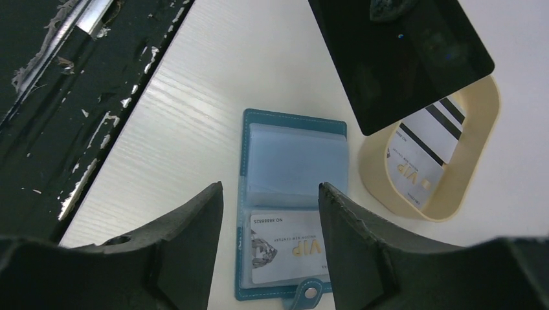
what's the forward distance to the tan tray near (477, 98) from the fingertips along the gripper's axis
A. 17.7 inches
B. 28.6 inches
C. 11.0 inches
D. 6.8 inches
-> D.
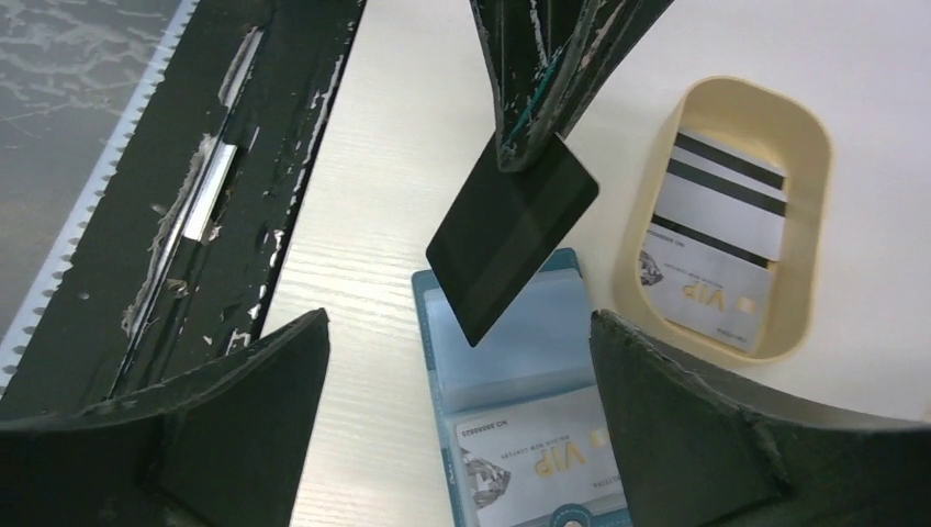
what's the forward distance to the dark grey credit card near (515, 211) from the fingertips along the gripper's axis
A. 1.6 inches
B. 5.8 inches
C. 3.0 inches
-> A.
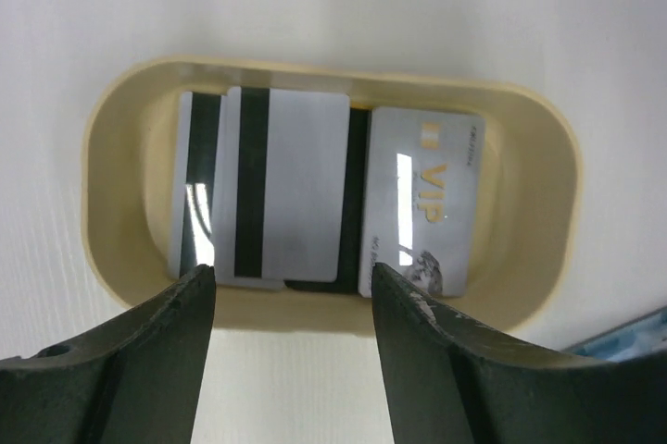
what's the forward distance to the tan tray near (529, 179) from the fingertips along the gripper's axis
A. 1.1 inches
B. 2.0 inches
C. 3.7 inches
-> B.
